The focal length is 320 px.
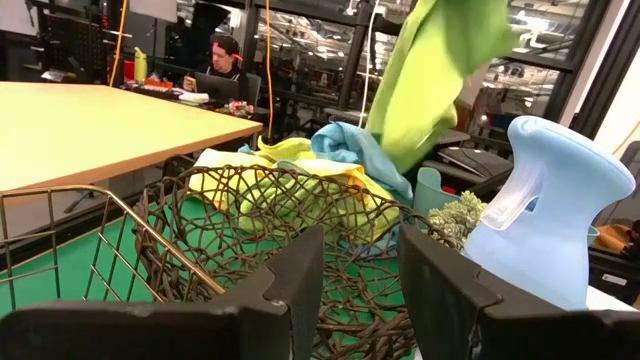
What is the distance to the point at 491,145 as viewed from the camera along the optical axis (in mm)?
3305

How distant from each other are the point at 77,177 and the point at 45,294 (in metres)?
0.28

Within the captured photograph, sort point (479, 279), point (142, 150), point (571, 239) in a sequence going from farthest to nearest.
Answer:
point (142, 150), point (571, 239), point (479, 279)

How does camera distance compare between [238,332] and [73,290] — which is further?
[73,290]

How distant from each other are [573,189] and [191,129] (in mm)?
973

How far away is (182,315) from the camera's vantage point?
0.113ft

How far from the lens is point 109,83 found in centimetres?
201.2

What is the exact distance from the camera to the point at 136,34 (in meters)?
3.25

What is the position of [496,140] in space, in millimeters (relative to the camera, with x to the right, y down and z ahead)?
(1781, -441, 3310)

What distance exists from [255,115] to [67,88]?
45.72 inches

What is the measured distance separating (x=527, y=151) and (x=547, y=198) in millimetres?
21

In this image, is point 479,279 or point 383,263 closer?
point 479,279

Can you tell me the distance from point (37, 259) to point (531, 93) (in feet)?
12.49

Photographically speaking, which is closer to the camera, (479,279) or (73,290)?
(479,279)

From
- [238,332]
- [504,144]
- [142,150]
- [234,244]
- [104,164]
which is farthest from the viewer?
[504,144]

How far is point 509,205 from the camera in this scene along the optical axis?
13.9cm

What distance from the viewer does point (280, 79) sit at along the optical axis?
3481mm

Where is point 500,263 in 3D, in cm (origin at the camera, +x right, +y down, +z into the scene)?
(7.7, 3.5, 13.9)

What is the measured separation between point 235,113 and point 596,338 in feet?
6.90

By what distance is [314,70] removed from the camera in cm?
343.1

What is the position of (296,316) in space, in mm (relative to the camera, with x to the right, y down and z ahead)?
(-5, 26, 63)

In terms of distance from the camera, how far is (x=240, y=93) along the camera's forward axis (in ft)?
7.75

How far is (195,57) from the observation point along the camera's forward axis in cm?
340.2
